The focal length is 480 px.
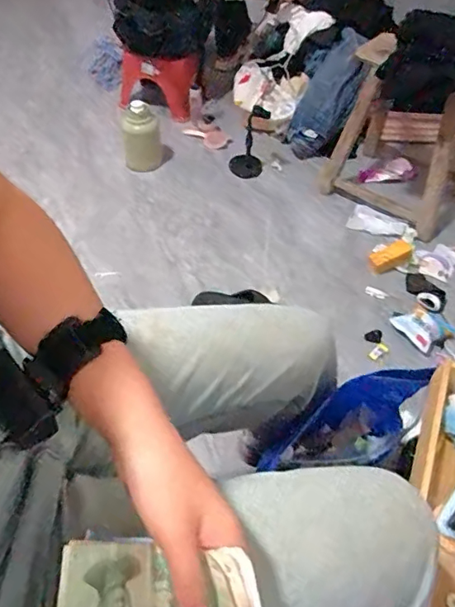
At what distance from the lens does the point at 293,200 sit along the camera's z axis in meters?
1.50

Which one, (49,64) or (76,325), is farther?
(49,64)

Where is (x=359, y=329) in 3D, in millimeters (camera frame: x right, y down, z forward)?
(314, 56, 1176)

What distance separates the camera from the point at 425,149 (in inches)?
62.39

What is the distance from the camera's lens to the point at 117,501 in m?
0.47

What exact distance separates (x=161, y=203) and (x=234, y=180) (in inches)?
10.07

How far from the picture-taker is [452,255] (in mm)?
1338

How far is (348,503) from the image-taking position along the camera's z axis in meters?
0.45

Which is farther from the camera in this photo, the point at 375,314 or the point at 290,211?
the point at 290,211

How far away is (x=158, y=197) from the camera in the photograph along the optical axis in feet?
4.90

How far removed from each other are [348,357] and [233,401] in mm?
619

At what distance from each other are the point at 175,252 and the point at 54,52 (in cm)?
129.4

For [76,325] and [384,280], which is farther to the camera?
[384,280]

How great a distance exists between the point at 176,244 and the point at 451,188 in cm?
83.9

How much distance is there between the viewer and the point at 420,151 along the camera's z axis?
1.61 metres

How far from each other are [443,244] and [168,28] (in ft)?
3.87

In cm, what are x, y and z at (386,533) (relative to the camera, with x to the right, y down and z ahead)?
(13.3, 18.9, 43.4)

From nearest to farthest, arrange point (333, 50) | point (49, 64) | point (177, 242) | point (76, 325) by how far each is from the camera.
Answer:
point (76, 325) < point (177, 242) < point (333, 50) < point (49, 64)

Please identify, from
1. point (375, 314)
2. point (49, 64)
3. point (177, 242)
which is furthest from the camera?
point (49, 64)

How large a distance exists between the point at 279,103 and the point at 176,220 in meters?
0.56

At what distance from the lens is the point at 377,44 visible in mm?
1188

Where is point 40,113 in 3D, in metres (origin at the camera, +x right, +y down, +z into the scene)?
(-0.695, -0.709, 1.717)

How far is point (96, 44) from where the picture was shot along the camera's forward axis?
6.534 ft
